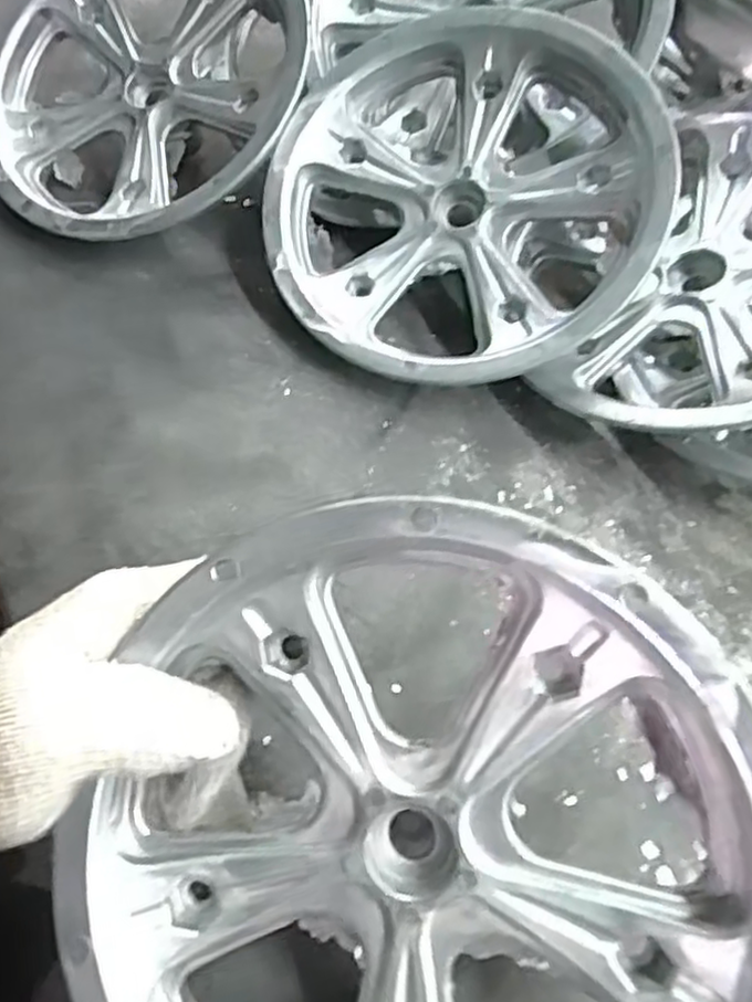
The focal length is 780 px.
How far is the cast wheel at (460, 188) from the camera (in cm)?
42.6
